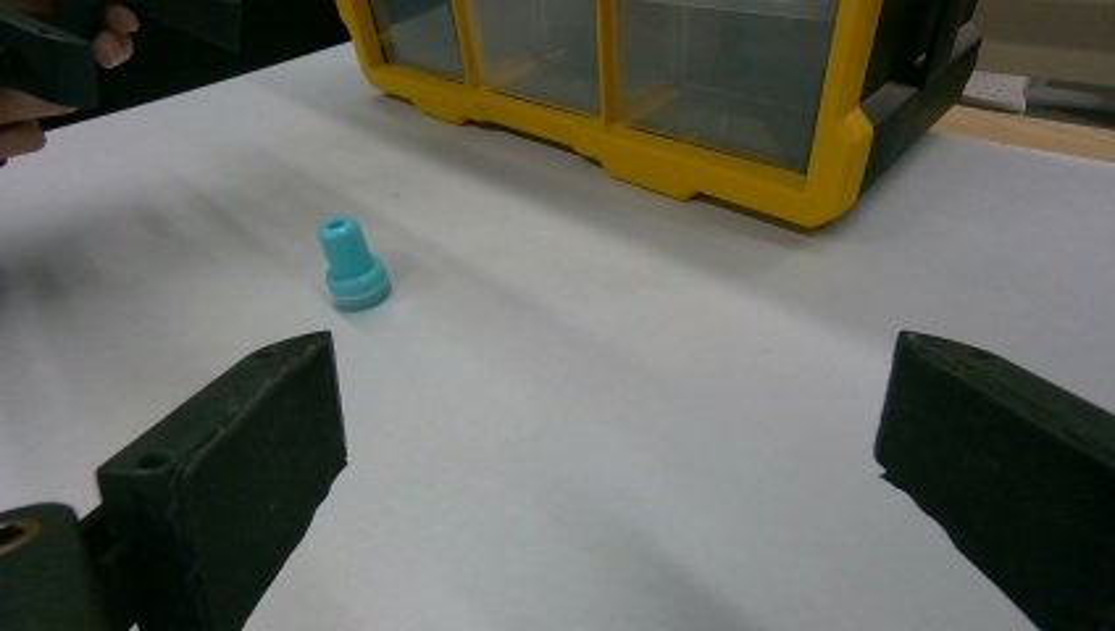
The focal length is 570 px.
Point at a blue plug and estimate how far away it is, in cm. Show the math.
Position in the image: (358, 282)
Edge pixels: (331, 220), (369, 307)
Span in the image = √((369 - 331)² + (307 - 220)²) = 95 px
Real span ≈ 3.9 cm
Depth = focal length · real span / span in the image = 570 · 3.9 / 95 = 23.4 cm
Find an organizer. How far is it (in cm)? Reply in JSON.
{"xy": [753, 103], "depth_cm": 25.2}
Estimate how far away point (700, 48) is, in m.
0.26
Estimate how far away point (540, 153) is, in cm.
35.3
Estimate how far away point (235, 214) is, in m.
0.33
